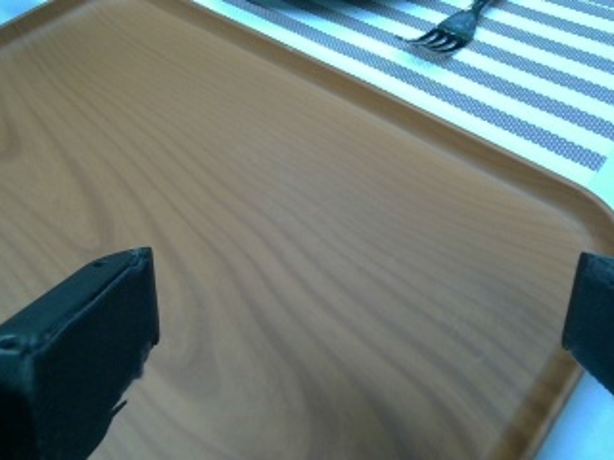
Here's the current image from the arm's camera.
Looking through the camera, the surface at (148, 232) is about 18.7 cm away.
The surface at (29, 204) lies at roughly 20.6 cm from the camera.
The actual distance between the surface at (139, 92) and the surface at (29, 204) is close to 8.6 cm.
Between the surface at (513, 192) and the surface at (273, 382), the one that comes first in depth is the surface at (273, 382).
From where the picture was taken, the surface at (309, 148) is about 20.2 cm away.
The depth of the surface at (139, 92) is 24.3 cm.
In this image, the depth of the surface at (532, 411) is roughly 12.9 cm.
